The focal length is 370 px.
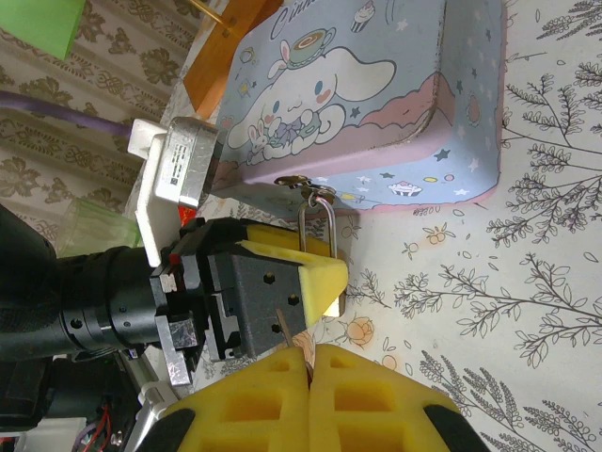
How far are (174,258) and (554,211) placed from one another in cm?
17.9

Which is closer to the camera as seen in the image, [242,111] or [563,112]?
[563,112]

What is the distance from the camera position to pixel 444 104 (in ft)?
0.446

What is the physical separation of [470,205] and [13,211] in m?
0.706

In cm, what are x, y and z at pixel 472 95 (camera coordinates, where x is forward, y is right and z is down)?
(15.8, 7.3, -5.6)

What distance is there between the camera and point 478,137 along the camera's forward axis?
0.159 metres

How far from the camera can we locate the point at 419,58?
14.5 cm

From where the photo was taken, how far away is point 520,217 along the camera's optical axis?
17.1 centimetres

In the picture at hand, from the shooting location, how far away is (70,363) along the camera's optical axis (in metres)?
0.403

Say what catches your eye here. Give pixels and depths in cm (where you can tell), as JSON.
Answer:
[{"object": "thin flat key", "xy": [284, 327]}, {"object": "pale blue cartoon-printed tin", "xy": [376, 103], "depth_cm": 15.5}]

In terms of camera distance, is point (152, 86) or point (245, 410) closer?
point (245, 410)

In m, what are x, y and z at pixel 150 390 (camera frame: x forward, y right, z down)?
(0.327, -0.138, 0.148)

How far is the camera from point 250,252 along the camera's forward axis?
7.37 inches

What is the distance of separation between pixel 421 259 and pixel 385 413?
150 millimetres

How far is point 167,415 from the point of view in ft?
0.202

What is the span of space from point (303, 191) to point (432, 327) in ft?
0.330

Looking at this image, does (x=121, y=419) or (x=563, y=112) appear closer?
(x=563, y=112)

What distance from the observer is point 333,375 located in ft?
0.244
